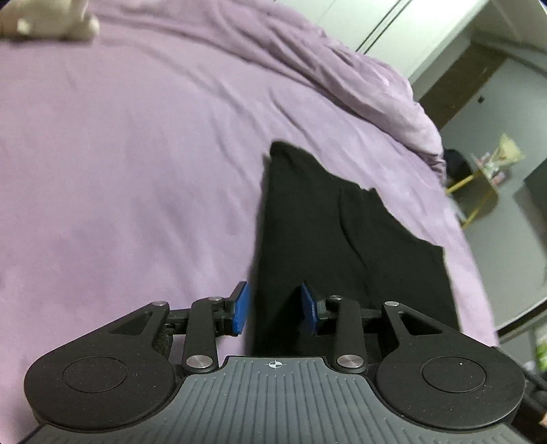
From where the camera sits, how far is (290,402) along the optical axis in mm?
48

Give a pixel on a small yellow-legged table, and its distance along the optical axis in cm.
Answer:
(479, 191), 170.8 cm

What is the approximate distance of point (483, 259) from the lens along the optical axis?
1.52 meters

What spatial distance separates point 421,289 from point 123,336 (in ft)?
0.96

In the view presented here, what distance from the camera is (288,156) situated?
282 mm

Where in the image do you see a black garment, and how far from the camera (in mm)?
(342, 239), 237 mm

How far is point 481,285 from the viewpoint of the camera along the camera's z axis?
491mm

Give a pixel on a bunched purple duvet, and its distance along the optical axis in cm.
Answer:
(376, 85), 64.4 cm

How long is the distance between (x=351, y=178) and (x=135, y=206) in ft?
1.03

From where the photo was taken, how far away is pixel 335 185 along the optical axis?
0.29 meters

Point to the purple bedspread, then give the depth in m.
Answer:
(136,170), 0.196 m

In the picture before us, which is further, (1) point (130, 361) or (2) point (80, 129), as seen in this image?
(2) point (80, 129)

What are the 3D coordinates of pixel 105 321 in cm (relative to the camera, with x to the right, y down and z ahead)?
(-10.0, 5.6, 12.0)

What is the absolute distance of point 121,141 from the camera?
0.20 meters

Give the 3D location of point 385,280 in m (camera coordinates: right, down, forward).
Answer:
(0.111, 0.054, 0.236)

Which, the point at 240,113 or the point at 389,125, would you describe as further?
the point at 389,125

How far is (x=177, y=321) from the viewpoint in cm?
8.9

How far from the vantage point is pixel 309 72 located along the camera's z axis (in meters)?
0.59

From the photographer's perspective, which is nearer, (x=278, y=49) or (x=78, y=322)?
(x=78, y=322)

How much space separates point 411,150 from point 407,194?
0.42 meters

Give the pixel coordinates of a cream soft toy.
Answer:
(51, 20)

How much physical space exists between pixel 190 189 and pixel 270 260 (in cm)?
9.7
